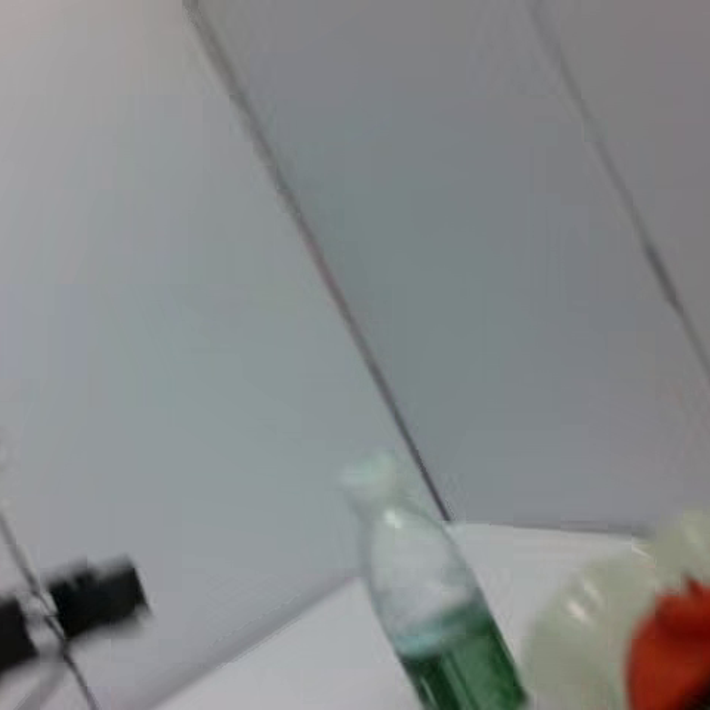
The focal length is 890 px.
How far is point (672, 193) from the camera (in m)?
0.56
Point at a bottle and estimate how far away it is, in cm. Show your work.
Pixel: (432, 613)
Edge pixels: (378, 614), (471, 572)
Span in pixels = √((471 − 378)² + (614 − 572)²) = 102 px
True span ≈ 5.7 cm
Depth = focal length × true span ÷ span in pixels = 890 × 5.7 ÷ 102 = 49.7 cm
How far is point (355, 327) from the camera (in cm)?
95.7
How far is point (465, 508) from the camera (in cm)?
93.9
